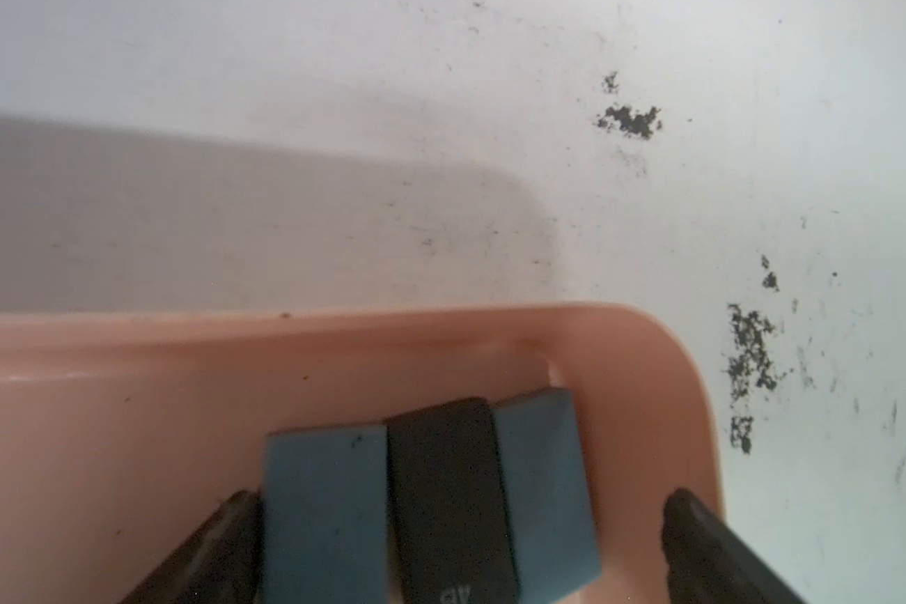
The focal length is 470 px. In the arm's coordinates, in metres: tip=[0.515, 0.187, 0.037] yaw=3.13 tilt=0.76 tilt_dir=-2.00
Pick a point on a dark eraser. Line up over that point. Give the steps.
Dark eraser: pixel (451, 529)
Spot straight below the gripper: (449, 502)
Offset right in the picture ≈ 0.001 m
Offset up in the picture ≈ -0.005 m
Picture right, in the arm's axes = (cos(yaw), sin(yaw)) = (cos(3.13), sin(3.13)) = (-1.000, 0.012)
Picture up, in the arm's axes = (-sin(yaw), cos(yaw)) = (-0.012, -1.000)
Move = offset right × picture right + offset up × picture up = 0.001 × (-1.000, 0.012) + (-0.005) × (-0.012, -1.000) = (-0.001, 0.005) m
Target = tip + move = (0.515, 0.187) + (-0.001, 0.005) = (0.514, 0.192) m
Distance to move = √((-0.001)² + 0.005²) = 0.005 m
Already lined up (within 0.02 m)? 0.005 < 0.02, so yes
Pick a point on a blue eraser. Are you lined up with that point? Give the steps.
Blue eraser: pixel (326, 481)
Spot straight below the gripper: (449, 502)
Offset right in the picture ≈ -0.027 m
Offset up in the picture ≈ 0.007 m
Picture right, in the arm's axes = (cos(yaw), sin(yaw)) = (cos(3.13), sin(3.13)) = (-1.000, 0.012)
Picture up, in the arm's axes = (-sin(yaw), cos(yaw)) = (-0.012, -1.000)
Move = offset right × picture right + offset up × picture up = -0.027 × (-1.000, 0.012) + 0.007 × (-0.012, -1.000) = (0.027, -0.007) m
Target = tip + move = (0.515, 0.187) + (0.027, -0.007) = (0.542, 0.180) m
Distance to move = √(0.027² + (-0.007)²) = 0.028 m
Lined up (within 0.02 m)? 0.028 ≥ 0.02, so no
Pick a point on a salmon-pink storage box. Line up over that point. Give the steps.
Salmon-pink storage box: pixel (19, 454)
Spot straight below the gripper: (449, 502)
Offset right in the picture ≈ -0.080 m
Offset up in the picture ≈ 0.012 m
Picture right, in the arm's axes = (cos(yaw), sin(yaw)) = (cos(3.13), sin(3.13)) = (-1.000, 0.012)
Picture up, in the arm's axes = (-sin(yaw), cos(yaw)) = (-0.012, -1.000)
Move = offset right × picture right + offset up × picture up = -0.080 × (-1.000, 0.012) + 0.012 × (-0.012, -1.000) = (0.080, -0.013) m
Target = tip + move = (0.515, 0.187) + (0.080, -0.013) = (0.595, 0.174) m
Distance to move = √(0.080² + (-0.013)²) = 0.081 m
Already lined up (within 0.02 m)? 0.081 ≥ 0.02, so no
